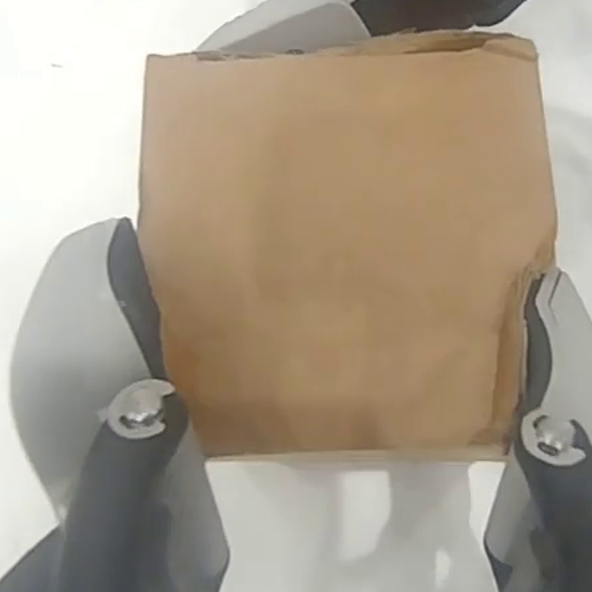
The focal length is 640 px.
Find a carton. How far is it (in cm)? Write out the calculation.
Position in the image: (344, 219)
Edges: (140, 245), (555, 245)
Apparent size = 555 - 140 = 415 px
True size ≈ 7.7 cm
Depth = focal length × true size / apparent size = 640 × 7.7 / 415 = 11.9 cm
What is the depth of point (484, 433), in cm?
10.4
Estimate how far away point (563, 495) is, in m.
0.083
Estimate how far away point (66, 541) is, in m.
0.075
